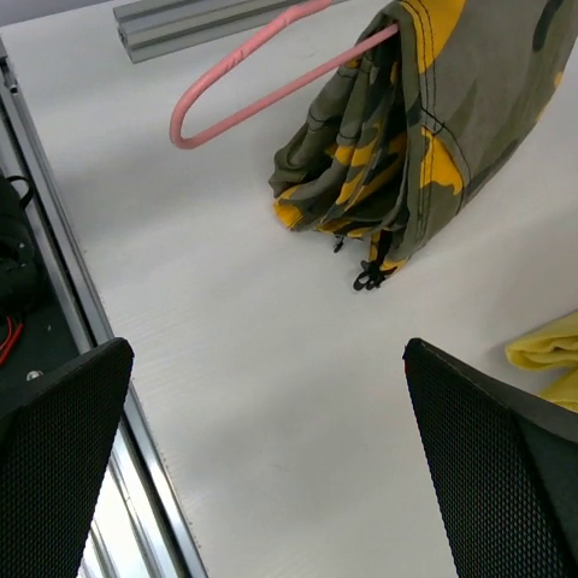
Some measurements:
The camouflage trousers at [448, 134]: left or right of the hand? Don't guess: give "none" if it isn't shown. Right
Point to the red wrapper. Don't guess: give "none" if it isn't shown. none
